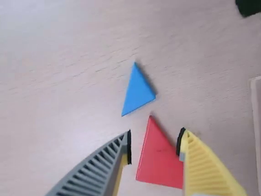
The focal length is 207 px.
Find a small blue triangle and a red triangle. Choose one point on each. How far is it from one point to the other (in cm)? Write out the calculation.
Small blue triangle: at (136, 91), depth ≈ 17.5 cm
Red triangle: at (159, 155), depth ≈ 19.3 cm
Difference across the image ≈ 6.1 cm
Depth difference = 19.3 - 17.5 = 1.8 cm
Straight-line distance = √(difference across the image² + depth difference²) = √(6.1² + 1.8²) = 6.4 cm
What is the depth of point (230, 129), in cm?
18.7
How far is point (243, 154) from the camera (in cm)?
19.5
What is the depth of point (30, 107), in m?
0.189
